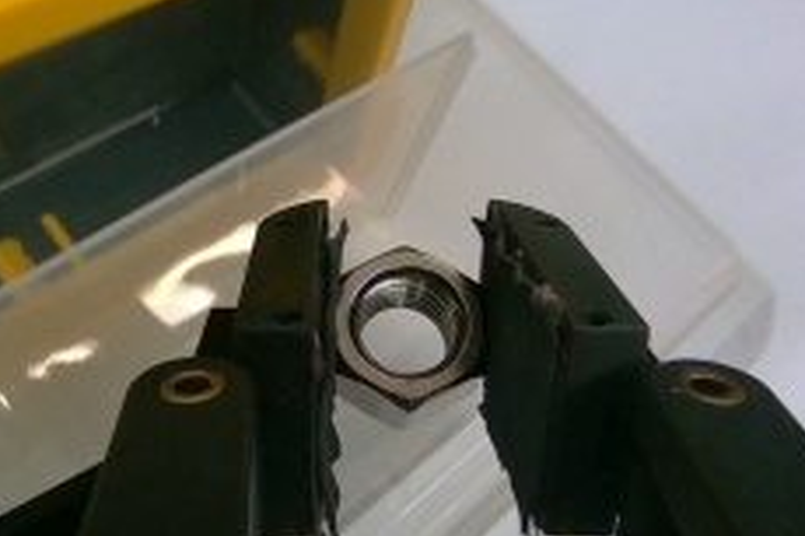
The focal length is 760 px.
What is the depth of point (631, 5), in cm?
31.8
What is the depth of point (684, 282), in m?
0.227
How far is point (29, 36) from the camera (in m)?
0.120
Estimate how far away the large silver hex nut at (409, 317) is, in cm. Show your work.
Real span ≈ 1.9 cm
Edges: (409, 250), (409, 408)
Span in the image = 408 - 250 = 158 px
Depth = focal length * real span / span in the image = 760 * 1.9 / 158 = 9.1 cm
